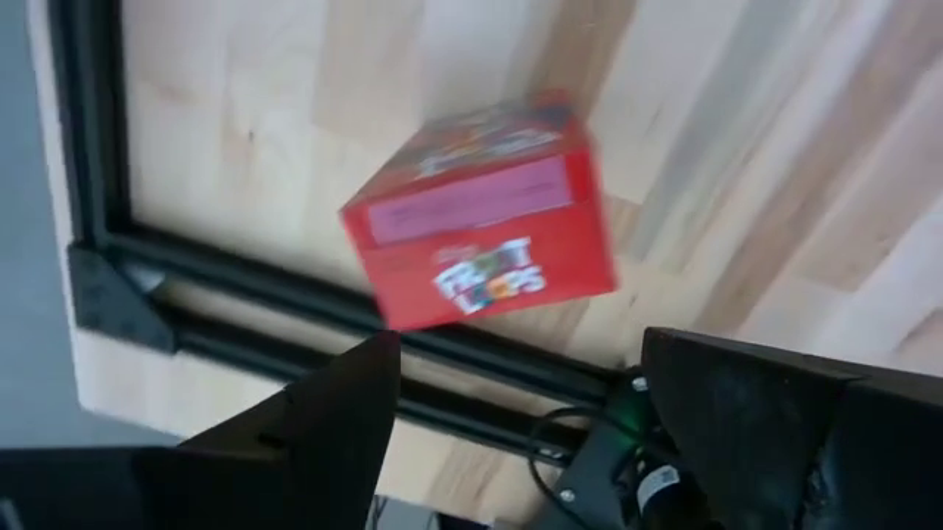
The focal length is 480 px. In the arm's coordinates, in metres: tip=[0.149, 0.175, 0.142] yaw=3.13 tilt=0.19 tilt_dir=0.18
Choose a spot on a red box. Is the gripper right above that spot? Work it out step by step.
Red box: pixel (473, 218)
Spot straight below the gripper: (530, 300)
Error right in the picture ≈ -0.015 m
Error up in the picture ≈ 0.024 m
Picture right, in the arm's axes = (cos(yaw), sin(yaw)) = (cos(3.13), sin(3.13)) = (-1.000, 0.012)
Picture up, in the arm's axes = (-sin(yaw), cos(yaw)) = (-0.012, -1.000)
Move = error right × picture right + error up × picture up = -0.015 × (-1.000, 0.012) + 0.024 × (-0.012, -1.000) = (0.015, -0.024) m
Target = tip + move = (0.149, 0.175) + (0.015, -0.024) = (0.164, 0.151) m
Distance to move = √(0.015² + (-0.024)²) = 0.028 m
Lined up (within 0.02 m)? 0.028 ≥ 0.02, so no
